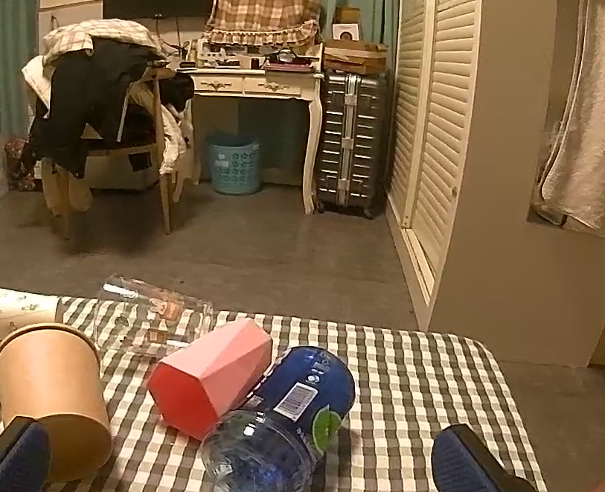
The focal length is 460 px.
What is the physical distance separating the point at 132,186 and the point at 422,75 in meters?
1.587

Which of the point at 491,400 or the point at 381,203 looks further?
the point at 381,203

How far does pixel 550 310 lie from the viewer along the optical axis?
120.9 centimetres

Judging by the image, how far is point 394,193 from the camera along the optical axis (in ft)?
7.541

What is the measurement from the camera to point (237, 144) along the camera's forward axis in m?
2.468

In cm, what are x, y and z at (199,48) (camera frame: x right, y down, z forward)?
(-52.0, -107.7, 227.2)

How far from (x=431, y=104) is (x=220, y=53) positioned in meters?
1.161

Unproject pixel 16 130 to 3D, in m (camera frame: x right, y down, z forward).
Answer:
(-2.004, -0.884, 2.761)

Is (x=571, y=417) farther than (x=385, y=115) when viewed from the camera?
No

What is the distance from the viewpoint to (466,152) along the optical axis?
1.070 meters

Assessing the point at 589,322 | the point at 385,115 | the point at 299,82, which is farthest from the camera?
the point at 385,115

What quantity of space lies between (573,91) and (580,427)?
2.910 ft

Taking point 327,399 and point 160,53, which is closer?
point 327,399

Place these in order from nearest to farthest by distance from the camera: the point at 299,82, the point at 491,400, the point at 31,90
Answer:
the point at 491,400 < the point at 31,90 < the point at 299,82

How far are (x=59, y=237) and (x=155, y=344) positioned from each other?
1728 millimetres

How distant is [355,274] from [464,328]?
1.974 feet

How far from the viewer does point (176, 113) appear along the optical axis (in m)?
1.852

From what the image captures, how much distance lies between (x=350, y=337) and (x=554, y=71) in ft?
3.129

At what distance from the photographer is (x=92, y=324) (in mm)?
442

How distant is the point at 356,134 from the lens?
2194 mm

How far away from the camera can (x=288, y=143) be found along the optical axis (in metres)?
2.576

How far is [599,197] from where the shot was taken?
1.011m

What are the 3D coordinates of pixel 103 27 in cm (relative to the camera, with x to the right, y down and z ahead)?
(-70.5, -83.4, 145.9)
